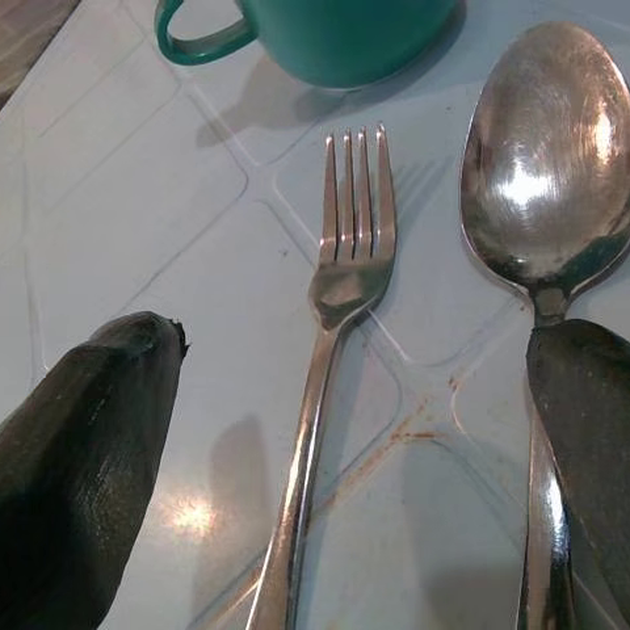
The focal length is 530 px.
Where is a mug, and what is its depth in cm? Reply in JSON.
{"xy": [328, 42], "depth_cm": 16.1}
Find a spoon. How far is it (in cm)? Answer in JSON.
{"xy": [557, 151], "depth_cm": 11.5}
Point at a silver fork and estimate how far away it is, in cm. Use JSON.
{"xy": [349, 282], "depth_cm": 13.7}
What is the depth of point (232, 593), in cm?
11.2
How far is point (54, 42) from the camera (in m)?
0.428
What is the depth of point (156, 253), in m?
0.194
